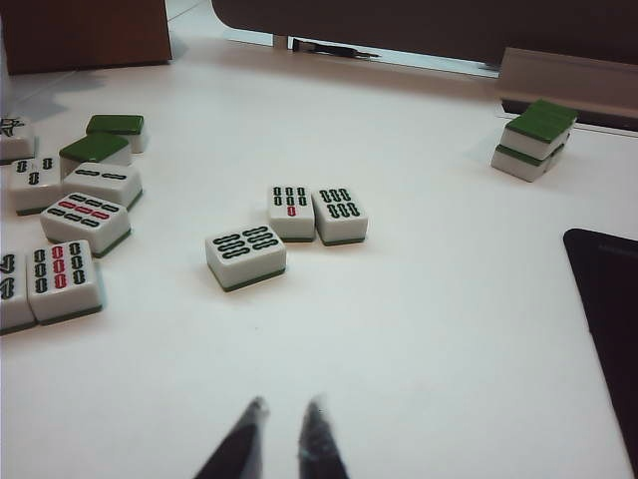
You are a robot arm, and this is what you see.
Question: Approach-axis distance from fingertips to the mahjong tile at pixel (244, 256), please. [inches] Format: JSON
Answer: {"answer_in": 7.2}

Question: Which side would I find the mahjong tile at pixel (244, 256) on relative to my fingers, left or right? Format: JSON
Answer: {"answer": "left"}

